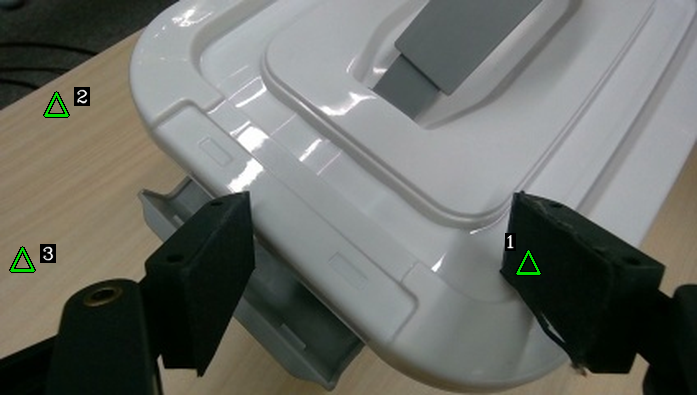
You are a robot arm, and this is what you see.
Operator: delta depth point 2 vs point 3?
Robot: 5.1 centimetres
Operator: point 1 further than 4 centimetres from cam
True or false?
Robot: true
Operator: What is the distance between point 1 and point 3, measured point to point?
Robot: 27.7 centimetres
